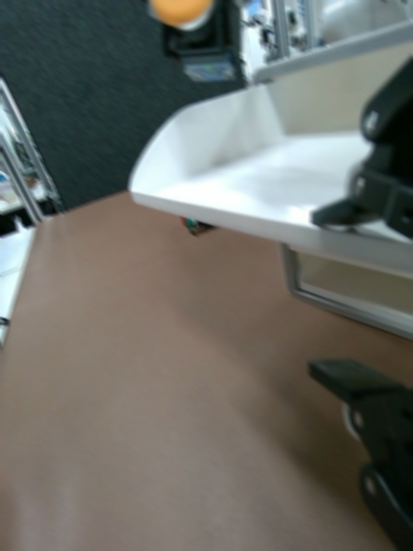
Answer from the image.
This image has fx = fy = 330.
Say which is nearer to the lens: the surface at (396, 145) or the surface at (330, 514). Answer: the surface at (396, 145)
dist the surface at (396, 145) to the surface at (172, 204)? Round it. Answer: 7 in
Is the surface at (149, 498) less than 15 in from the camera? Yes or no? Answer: yes
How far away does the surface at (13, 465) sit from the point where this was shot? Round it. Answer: 14 in
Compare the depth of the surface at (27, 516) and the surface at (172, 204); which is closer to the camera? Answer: the surface at (172, 204)
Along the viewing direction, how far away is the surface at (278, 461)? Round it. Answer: 11 in
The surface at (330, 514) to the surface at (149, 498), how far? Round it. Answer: 6 in
